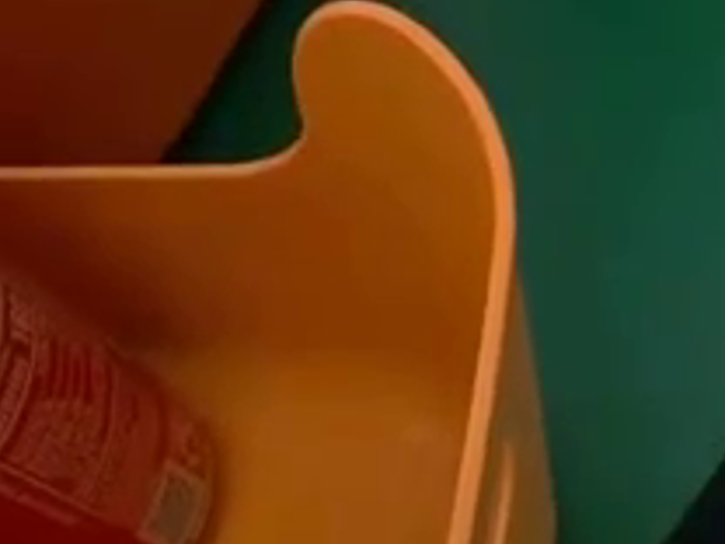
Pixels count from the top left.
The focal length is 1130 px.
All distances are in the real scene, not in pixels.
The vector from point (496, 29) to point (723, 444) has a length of 0.140m.
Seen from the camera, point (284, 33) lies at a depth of 0.348m.
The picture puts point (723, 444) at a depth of 0.244m.
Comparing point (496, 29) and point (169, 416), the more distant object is point (496, 29).
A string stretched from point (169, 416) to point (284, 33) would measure 0.135m.
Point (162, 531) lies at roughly 0.255m from the camera.
